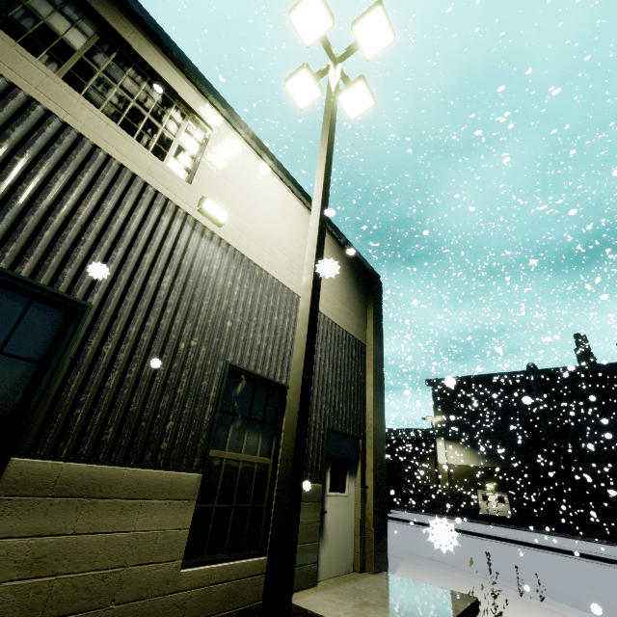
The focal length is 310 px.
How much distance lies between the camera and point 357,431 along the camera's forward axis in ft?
24.0

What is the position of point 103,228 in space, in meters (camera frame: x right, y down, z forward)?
(-2.48, -0.96, 3.73)

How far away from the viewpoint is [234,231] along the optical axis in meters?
5.51

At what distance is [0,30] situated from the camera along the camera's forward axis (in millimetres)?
3330

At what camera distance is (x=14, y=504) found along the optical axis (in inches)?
104

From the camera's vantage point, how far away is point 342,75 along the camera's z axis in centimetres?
686

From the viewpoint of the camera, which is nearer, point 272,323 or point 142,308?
point 142,308

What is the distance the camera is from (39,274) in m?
3.13

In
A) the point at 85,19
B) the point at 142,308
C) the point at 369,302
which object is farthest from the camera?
the point at 369,302

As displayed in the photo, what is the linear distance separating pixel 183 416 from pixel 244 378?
1287mm

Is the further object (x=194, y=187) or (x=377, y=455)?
(x=377, y=455)

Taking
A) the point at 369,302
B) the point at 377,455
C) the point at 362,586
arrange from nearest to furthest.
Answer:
the point at 362,586, the point at 377,455, the point at 369,302

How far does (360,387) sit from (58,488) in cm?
622

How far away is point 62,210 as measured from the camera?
3.42 m

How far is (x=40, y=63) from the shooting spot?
3572 mm

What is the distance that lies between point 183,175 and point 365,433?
679 centimetres

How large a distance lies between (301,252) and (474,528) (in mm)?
21761

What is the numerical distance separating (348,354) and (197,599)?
528cm

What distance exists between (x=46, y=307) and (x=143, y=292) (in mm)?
966

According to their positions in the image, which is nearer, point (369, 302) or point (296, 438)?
point (296, 438)

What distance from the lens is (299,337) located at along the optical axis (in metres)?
3.54

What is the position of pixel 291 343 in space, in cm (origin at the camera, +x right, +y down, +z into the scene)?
(-33, 69, 609)

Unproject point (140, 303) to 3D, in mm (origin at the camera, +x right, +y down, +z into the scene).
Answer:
(-2117, -67, 3883)
